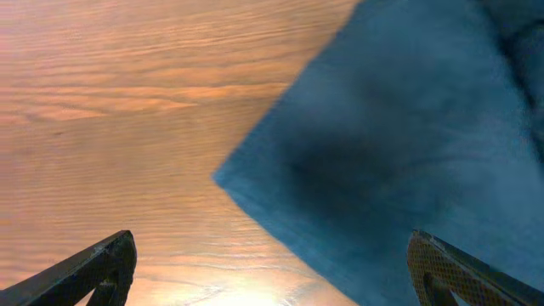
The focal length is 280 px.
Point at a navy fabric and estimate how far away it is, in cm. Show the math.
Pixel: (388, 151)
Opposite edges: (233, 152), (536, 152)
Size in the image = 536 − 233 = 303 px
Physical size ≈ 24.9 cm
Distance = focal length × physical size / size in the image = 280 × 24.9 / 303 = 23.0 cm
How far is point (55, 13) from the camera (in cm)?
36.0
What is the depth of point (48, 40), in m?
0.347
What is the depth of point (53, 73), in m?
0.330
